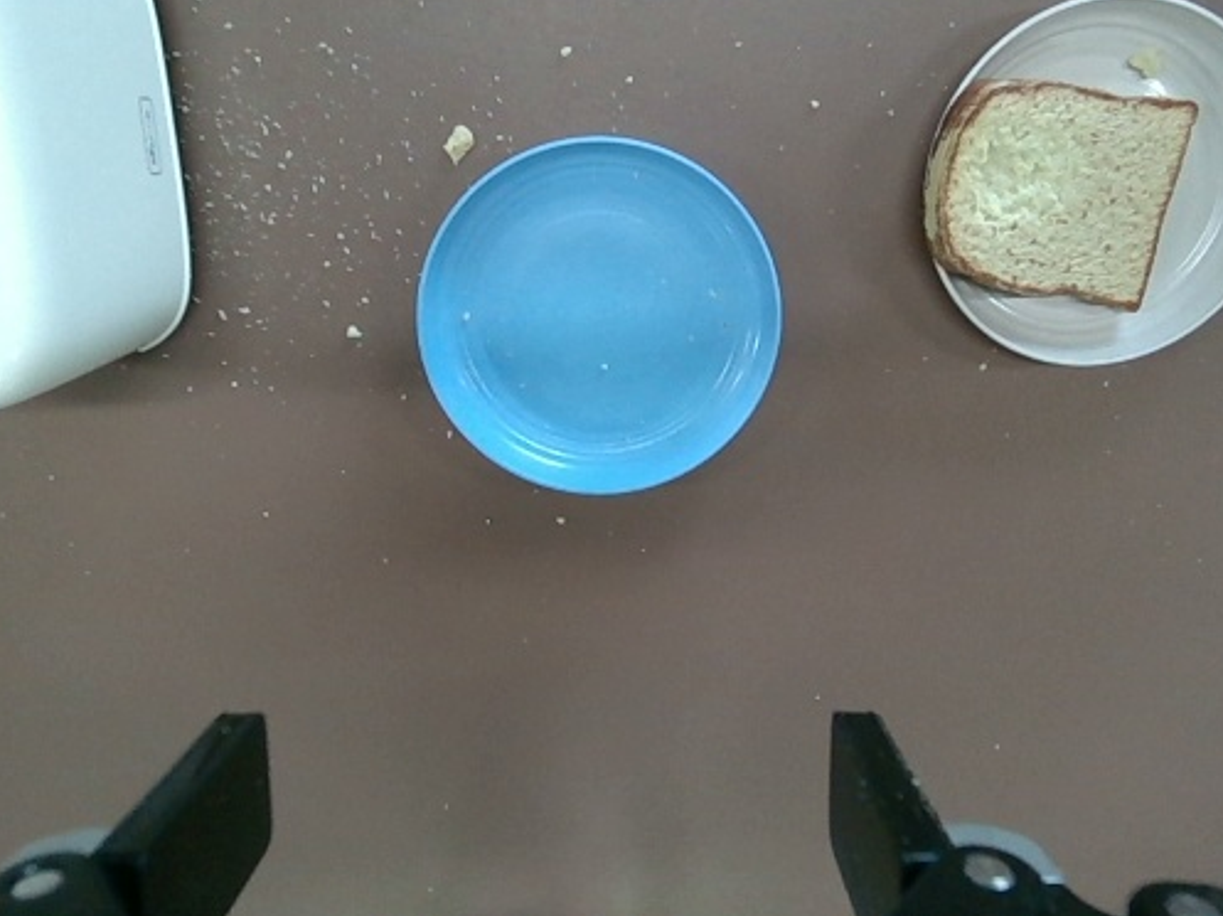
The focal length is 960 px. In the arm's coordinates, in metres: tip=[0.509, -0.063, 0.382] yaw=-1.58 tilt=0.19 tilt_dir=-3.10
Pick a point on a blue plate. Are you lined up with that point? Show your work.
Blue plate: pixel (601, 286)
Spot straight below the gripper: (586, 294)
Gap right in the picture ≈ 0.009 m
Gap up in the picture ≈ 0.004 m
Picture right, in the arm's axes = (cos(yaw), sin(yaw)) = (cos(-1.58), sin(-1.58)) = (-0.009, -1.000)
Picture up, in the arm's axes = (-sin(yaw), cos(yaw)) = (1.000, -0.009)
Move = gap right · picture right + gap up · picture up = 0.009 · (-0.009, -1.000) + 0.004 · (1.000, -0.009) = (0.004, -0.009) m
Goal = tip + move = (0.509, -0.063) + (0.004, -0.009) = (0.513, -0.072) m
Length of the move = √(0.004² + (-0.009)²) = 0.010 m
Lined up (within 0.02 m)? 0.010 < 0.02, so yes
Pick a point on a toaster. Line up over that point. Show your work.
Toaster: pixel (1, 220)
Spot straight below the gripper: (586, 294)
Gap right in the picture ≈ -0.221 m
Gap up in the picture ≈ 0.065 m
Picture right, in the arm's axes = (cos(yaw), sin(yaw)) = (cos(-1.58), sin(-1.58)) = (-0.009, -1.000)
Picture up, in the arm's axes = (-sin(yaw), cos(yaw)) = (1.000, -0.009)
Move = gap right · picture right + gap up · picture up = -0.221 · (-0.009, -1.000) + 0.065 · (1.000, -0.009) = (0.067, 0.220) m
Goal = tip + move = (0.509, -0.063) + (0.067, 0.220) = (0.576, 0.157) m
Length of the move = √(0.067² + 0.220²) = 0.230 m
Already lined up (within 0.02 m)? 0.230 ≥ 0.02, so no
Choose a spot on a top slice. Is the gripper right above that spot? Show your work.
Top slice: pixel (1051, 176)
Spot straight below the gripper: (586, 294)
Gap right in the picture ≈ 0.244 m
Gap up in the picture ≈ 0.062 m
Picture right, in the arm's axes = (cos(yaw), sin(yaw)) = (cos(-1.58), sin(-1.58)) = (-0.009, -1.000)
Picture up, in the arm's axes = (-sin(yaw), cos(yaw)) = (1.000, -0.009)
Move = gap right · picture right + gap up · picture up = 0.244 · (-0.009, -1.000) + 0.062 · (1.000, -0.009) = (0.060, -0.245) m
Goal = tip + move = (0.509, -0.063) + (0.060, -0.245) = (0.569, -0.308) m
Length of the move = √(0.060² + (-0.245)²) = 0.252 m
Lined up (within 0.02 m)? 0.252 ≥ 0.02, so no
